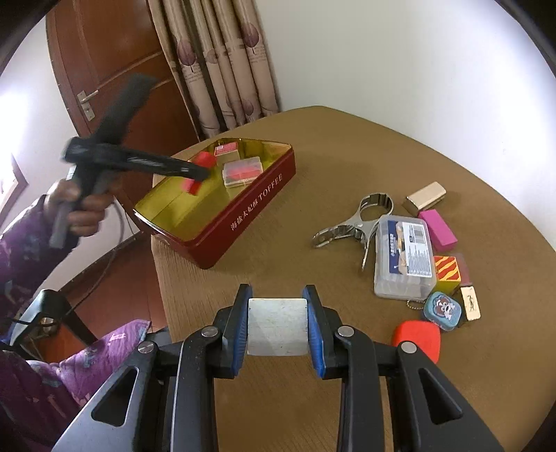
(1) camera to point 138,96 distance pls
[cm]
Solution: Roughly 14.0 cm.
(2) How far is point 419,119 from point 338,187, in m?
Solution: Roughly 0.343 m.
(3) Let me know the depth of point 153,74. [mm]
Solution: Roughly 709 mm.
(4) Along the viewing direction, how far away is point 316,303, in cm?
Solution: Roughly 9.5 cm.
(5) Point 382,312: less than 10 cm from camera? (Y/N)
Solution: N.
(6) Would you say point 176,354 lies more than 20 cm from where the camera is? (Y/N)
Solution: N.
